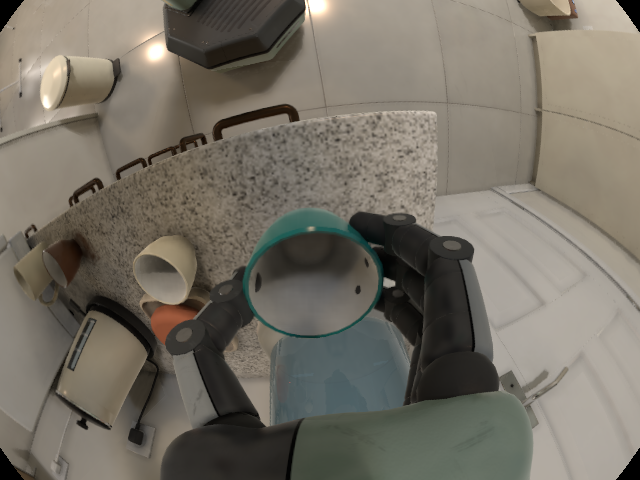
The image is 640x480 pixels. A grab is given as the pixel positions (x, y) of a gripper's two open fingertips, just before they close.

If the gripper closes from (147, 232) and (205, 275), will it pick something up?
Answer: Yes

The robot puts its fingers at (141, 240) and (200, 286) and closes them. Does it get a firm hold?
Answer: Yes

